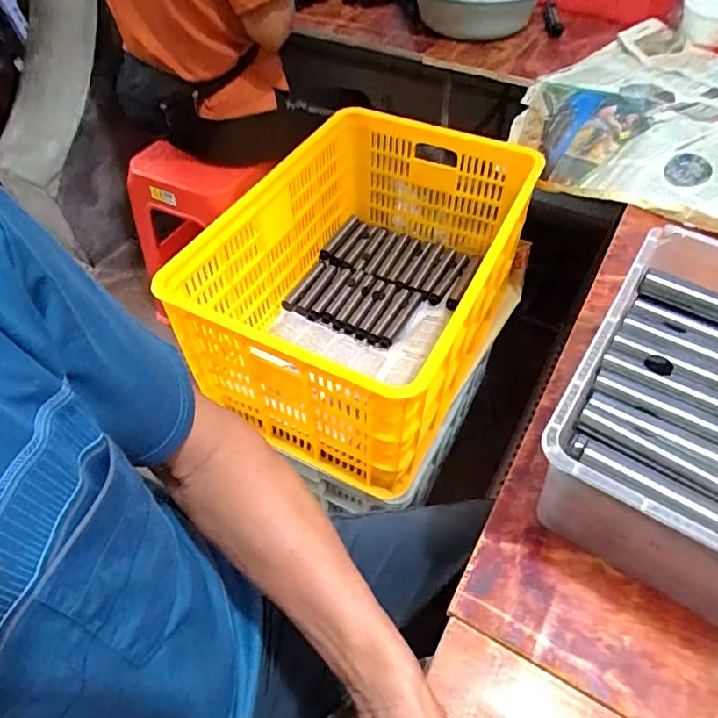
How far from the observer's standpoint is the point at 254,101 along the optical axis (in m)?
1.066

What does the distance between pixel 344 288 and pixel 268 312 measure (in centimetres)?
16.7

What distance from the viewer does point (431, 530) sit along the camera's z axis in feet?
1.981

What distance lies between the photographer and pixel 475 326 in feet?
3.100

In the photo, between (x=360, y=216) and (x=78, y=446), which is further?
(x=360, y=216)

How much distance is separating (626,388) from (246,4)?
0.949m

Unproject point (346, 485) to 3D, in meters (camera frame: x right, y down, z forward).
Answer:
(-0.021, 0.210, 0.870)

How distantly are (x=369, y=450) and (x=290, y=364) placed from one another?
179mm

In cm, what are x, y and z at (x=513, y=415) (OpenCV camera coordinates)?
(40.8, 15.0, 139.1)

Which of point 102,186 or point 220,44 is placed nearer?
point 220,44

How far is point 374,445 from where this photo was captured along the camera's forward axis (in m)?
0.749

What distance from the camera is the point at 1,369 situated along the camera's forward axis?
0.763 feet

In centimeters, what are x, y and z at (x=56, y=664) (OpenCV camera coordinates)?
(-13.4, 13.6, 23.3)

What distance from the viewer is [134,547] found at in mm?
286

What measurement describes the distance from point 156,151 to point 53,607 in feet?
3.791

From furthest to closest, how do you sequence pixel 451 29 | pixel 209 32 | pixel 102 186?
pixel 102 186 > pixel 451 29 > pixel 209 32

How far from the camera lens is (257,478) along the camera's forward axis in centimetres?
39.1

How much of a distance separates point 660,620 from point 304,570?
292 mm

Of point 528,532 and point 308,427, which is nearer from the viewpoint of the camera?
point 528,532

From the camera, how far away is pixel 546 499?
436mm

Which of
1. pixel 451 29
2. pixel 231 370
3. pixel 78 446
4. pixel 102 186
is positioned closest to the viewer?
pixel 78 446

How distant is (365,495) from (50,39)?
153.3cm

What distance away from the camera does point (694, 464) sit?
406 mm
